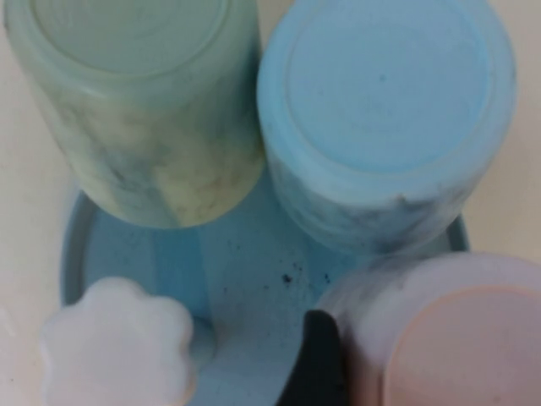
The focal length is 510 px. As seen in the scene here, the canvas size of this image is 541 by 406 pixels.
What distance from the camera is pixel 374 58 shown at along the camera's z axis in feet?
0.403

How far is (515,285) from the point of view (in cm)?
9.4

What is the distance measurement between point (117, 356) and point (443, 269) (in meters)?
0.068

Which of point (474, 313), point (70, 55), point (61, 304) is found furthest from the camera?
point (61, 304)

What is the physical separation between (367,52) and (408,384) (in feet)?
0.248

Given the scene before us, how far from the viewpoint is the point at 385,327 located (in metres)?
0.096

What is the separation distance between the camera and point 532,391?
0.308 feet

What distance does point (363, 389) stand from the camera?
0.094m

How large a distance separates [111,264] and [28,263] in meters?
0.041

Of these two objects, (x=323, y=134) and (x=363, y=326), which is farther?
(x=323, y=134)

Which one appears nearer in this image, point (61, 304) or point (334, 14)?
point (334, 14)

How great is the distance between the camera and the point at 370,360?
9.5cm

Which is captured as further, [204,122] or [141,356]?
[204,122]

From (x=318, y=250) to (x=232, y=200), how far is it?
8.5 cm

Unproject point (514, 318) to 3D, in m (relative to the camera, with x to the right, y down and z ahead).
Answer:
(0.045, 0.019, 0.094)

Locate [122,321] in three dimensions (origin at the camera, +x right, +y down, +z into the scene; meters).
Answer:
(-0.030, 0.022, 0.105)

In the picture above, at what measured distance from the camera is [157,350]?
10.8 centimetres

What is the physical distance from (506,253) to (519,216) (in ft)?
0.071

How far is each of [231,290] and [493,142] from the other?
6.24 inches

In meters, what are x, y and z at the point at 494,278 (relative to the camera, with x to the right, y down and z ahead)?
(0.042, 0.012, 0.096)

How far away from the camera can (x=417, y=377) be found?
0.092 m

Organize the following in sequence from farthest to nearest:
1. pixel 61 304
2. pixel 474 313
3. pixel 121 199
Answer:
1. pixel 61 304
2. pixel 121 199
3. pixel 474 313

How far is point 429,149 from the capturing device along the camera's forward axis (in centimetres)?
12.4
